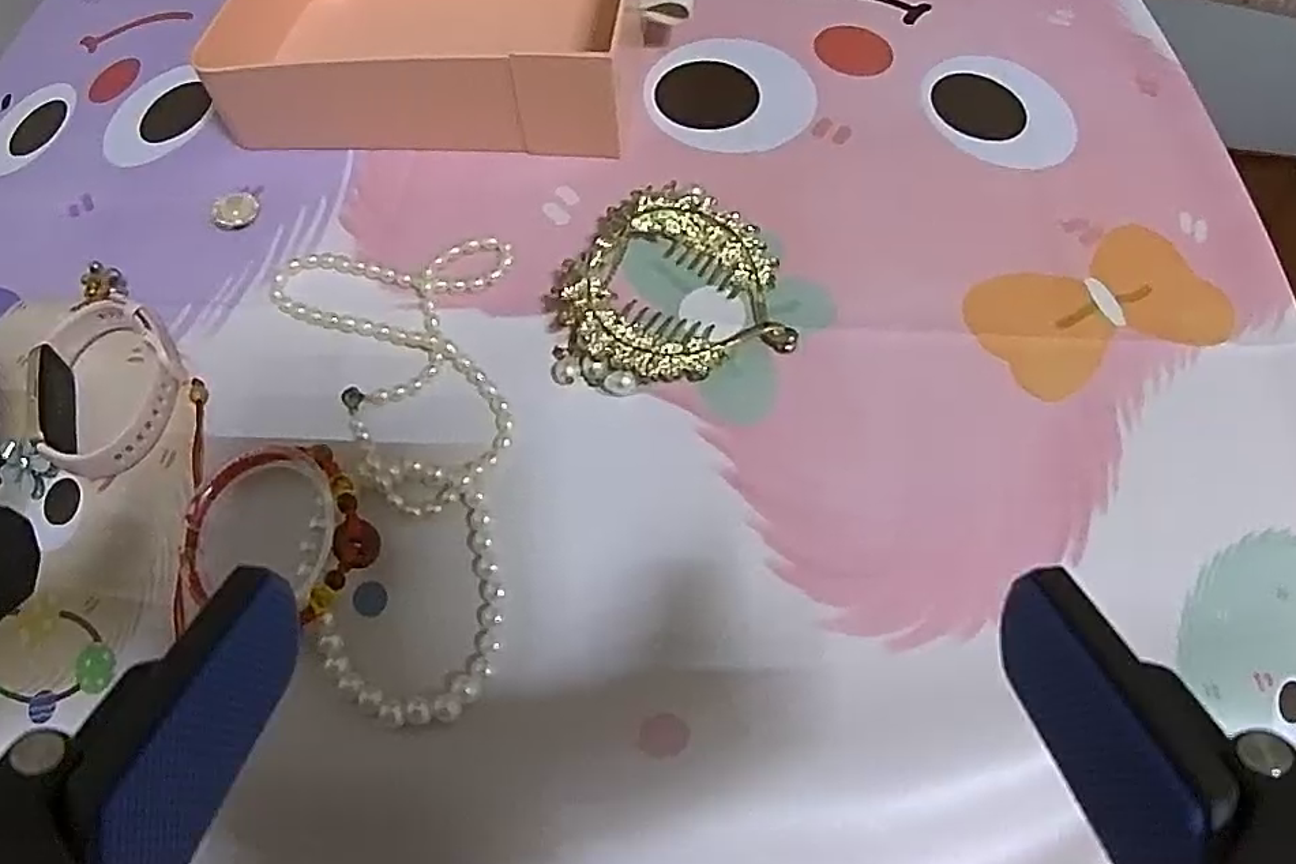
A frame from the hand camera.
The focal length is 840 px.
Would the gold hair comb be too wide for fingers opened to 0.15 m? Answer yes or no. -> No.
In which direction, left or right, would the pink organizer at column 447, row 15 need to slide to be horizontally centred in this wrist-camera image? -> right
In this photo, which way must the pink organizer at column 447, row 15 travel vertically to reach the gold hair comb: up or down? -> down
